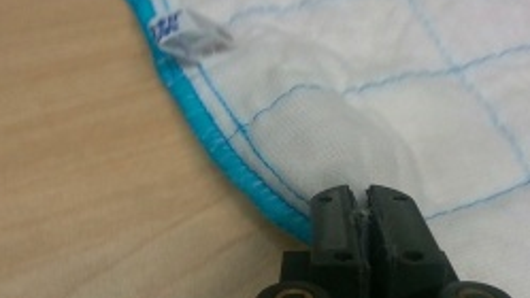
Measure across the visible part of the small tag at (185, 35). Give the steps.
True size ~ 1.9 cm
Edges: (160, 47), (214, 22)
Apparent size = sqrt((214 - 160)**2 + (47 - 22)**2) = 60 px
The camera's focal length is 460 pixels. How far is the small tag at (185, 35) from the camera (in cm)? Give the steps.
Distance from the camera = focal length * true size / apparent size = 460 * 1.9 / 60 = 14.6 cm
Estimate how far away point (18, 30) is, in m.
0.150
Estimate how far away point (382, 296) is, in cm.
8.0
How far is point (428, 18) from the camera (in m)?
0.165
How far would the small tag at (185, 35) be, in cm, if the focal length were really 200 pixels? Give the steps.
Distance from the camera = focal length * true size / apparent size = 200 * 1.9 / 60 = 6.3 cm
